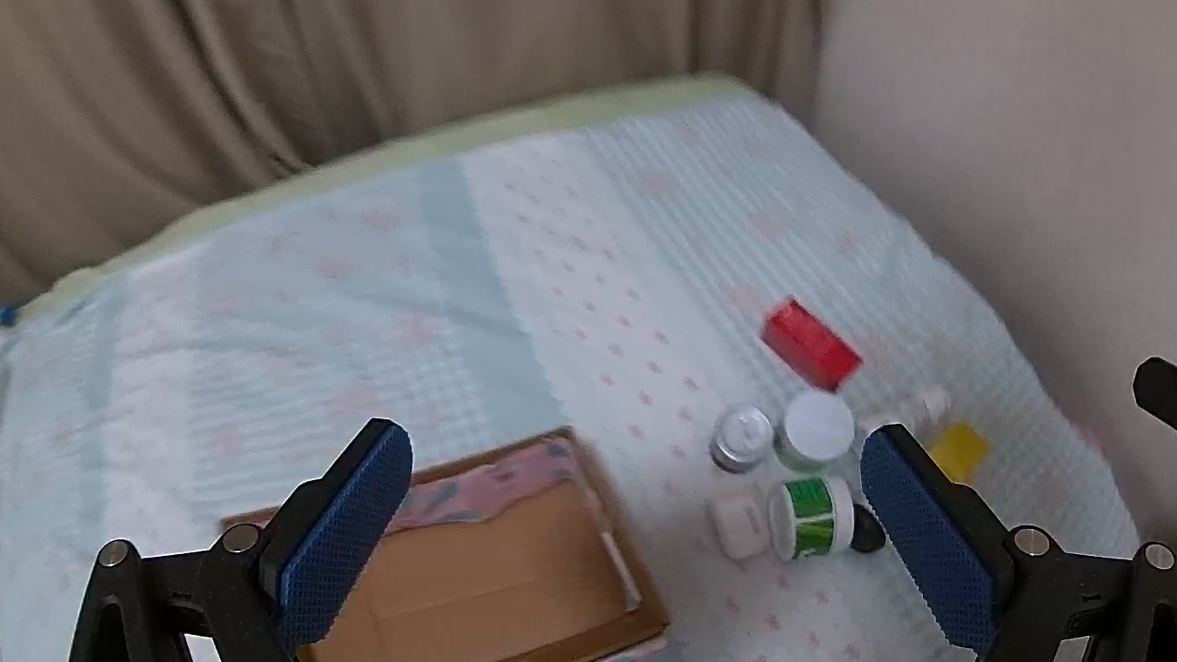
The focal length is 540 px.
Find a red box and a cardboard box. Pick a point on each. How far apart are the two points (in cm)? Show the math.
Red box: pixel (795, 332), depth ~ 54.0 cm
Cardboard box: pixel (452, 615), depth ~ 36.7 cm
Difference across the image ~ 39.1 cm
Depth difference = 54.0 - 36.7 = 17.3 cm
Total distance = sqrt(difference across the image**2 + depth difference**2) = sqrt(39.1**2 + 17.3**2) = 42.8 cm
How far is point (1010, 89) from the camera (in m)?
0.565
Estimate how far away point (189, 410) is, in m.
0.453
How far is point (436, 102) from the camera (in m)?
0.755
